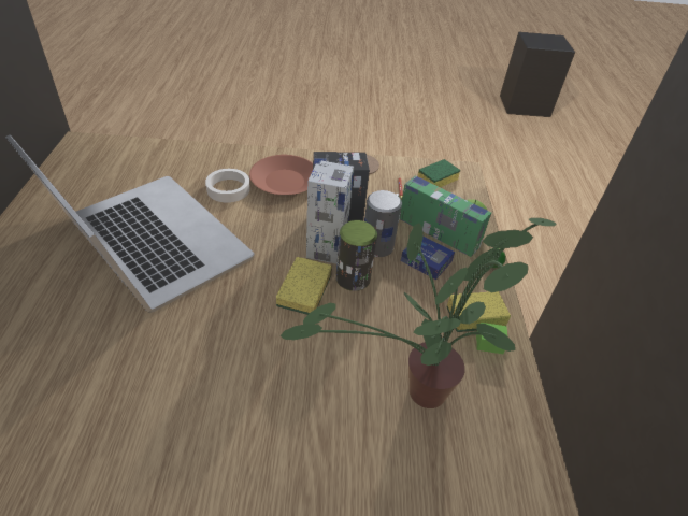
Say the depth of the spot at (208,409). Answer in cm. A rough figure will do. -> 77
How do the sponge at (440,173) and the can at (384,219) compare, which is closer to the camera? -> can
between the spot at (493,242) and the spot at (359,267) which is further from camera -> spot at (359,267)
Is it more than 160 centimetres from the camera to the box at (327,209)? Answer yes or no. -> No.
How far from the sponge at (440,173) is the can at (384,219)? Answer in cm. A rough figure will do. -> 32
Give the 3D distance separating the spot at (208,409) and the spot at (640,240). Answer in cm. A rough figure will do. -> 102
Please tell me the depth of the spot at (401,177) as seen from the camera. Answer in cm. A rough figure will do. -> 124
How far back from the lens is the spot at (640,240)? Answer in cm. A rough figure will do. -> 120
